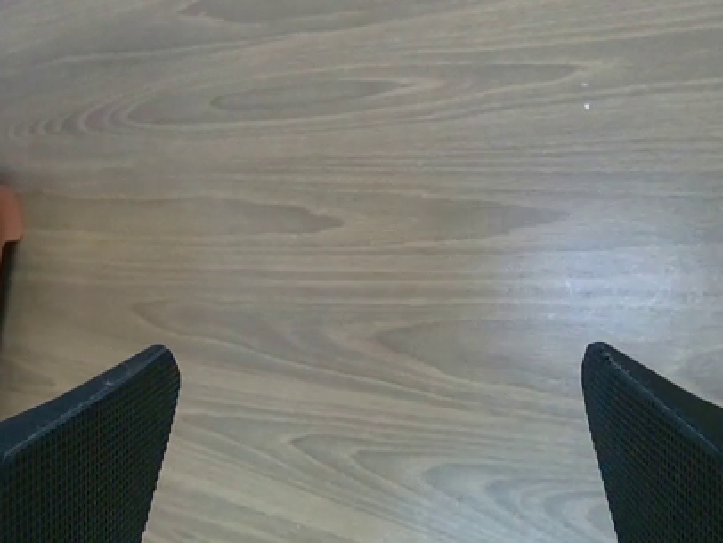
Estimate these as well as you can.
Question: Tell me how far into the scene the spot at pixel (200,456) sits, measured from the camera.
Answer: roughly 45.5 centimetres

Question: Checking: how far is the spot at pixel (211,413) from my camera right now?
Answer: roughly 45.4 centimetres

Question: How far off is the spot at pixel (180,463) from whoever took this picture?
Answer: roughly 46.4 centimetres

